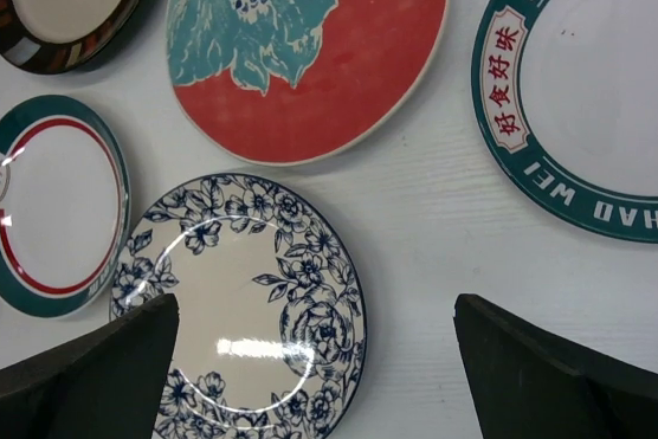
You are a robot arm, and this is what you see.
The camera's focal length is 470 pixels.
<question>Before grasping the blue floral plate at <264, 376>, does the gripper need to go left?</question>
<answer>Yes</answer>
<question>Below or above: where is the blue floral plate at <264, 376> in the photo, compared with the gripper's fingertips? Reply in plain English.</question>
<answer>In the photo, the blue floral plate at <264, 376> is below the gripper's fingertips.</answer>
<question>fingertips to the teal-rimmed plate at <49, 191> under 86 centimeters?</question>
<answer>Yes</answer>
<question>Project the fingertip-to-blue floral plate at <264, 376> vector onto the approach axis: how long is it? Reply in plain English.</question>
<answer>That'd be 6.9 centimeters.</answer>
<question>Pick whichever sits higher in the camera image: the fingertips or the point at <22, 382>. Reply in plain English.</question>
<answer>In the camera image, the fingertips appear higher than the point at <22, 382>.</answer>
